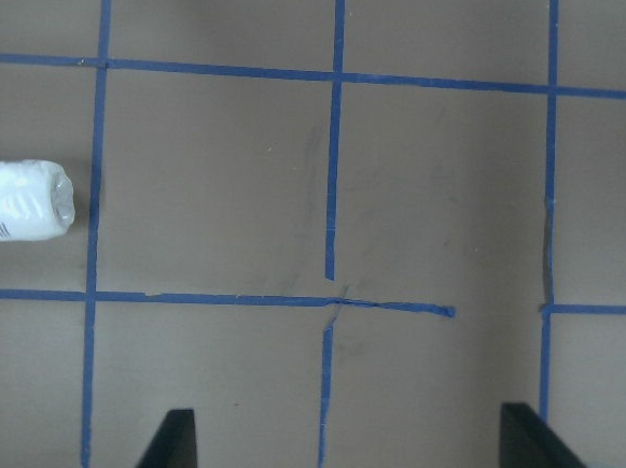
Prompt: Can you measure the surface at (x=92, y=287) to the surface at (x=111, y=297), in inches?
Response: 0.9 inches

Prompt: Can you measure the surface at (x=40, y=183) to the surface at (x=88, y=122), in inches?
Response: 3.5 inches

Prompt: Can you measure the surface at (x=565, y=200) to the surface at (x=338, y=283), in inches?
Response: 10.3 inches

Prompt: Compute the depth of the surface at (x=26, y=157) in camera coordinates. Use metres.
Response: 0.507 metres

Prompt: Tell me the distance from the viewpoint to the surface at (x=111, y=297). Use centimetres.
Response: 51.0 centimetres

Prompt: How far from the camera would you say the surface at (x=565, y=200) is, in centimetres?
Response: 54.7 centimetres

